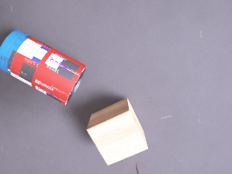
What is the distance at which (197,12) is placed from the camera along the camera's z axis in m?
0.161

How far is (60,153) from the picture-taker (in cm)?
19.0

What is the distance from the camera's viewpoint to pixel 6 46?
0.449 ft

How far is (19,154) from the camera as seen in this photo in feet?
0.627

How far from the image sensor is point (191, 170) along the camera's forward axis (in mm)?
194

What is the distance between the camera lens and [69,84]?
0.466ft
